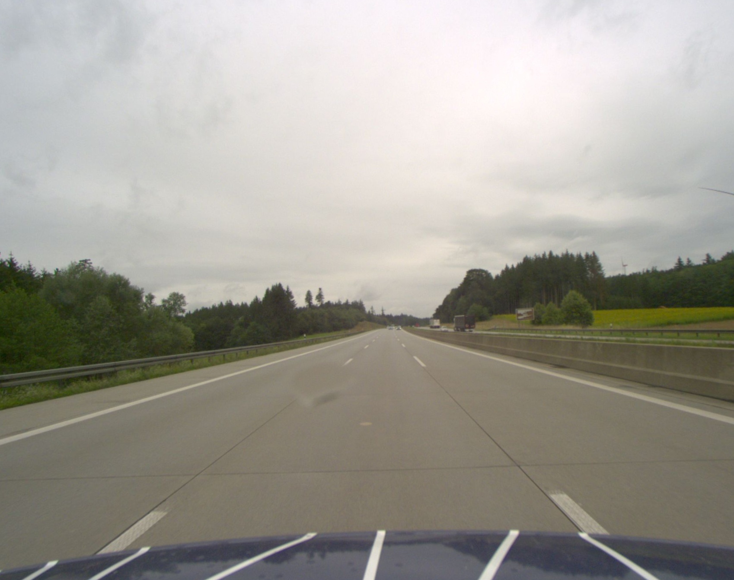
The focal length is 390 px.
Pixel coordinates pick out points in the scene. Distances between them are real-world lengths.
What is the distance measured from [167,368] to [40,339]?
21486 millimetres

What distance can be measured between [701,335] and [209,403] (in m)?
36.8

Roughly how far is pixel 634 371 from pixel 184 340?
51.4m

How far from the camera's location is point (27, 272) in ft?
254

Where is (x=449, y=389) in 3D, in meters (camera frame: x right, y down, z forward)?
(2.26, 2.69, 10.31)

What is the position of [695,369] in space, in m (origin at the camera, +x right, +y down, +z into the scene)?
(6.94, 1.67, 7.87)

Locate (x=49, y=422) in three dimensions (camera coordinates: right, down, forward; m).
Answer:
(-6.52, 2.76, 8.12)

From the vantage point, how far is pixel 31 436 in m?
6.95

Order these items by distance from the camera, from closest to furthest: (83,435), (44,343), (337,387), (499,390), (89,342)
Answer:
(83,435), (499,390), (337,387), (44,343), (89,342)

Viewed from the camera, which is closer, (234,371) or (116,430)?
(116,430)

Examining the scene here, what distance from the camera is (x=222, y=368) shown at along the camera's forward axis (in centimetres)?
1920

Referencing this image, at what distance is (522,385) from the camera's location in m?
10.5

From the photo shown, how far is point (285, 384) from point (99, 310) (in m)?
38.7

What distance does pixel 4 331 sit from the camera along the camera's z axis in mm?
29065

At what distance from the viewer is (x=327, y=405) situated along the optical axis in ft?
28.6

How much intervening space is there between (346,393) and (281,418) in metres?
2.90

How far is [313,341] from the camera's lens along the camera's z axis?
159 ft

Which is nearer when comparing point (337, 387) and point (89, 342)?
point (337, 387)

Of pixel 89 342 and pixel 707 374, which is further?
pixel 89 342

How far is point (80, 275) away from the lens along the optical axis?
4546 cm

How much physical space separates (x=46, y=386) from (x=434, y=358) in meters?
15.8

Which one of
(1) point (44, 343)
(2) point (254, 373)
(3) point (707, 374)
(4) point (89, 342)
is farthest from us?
(4) point (89, 342)

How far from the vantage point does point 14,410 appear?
948 centimetres
